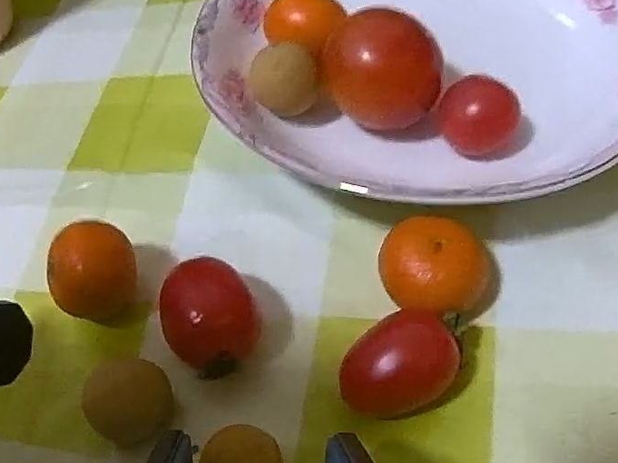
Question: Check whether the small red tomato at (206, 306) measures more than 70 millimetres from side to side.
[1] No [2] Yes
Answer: 1

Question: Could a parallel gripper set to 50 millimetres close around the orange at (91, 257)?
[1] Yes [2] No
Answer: 1

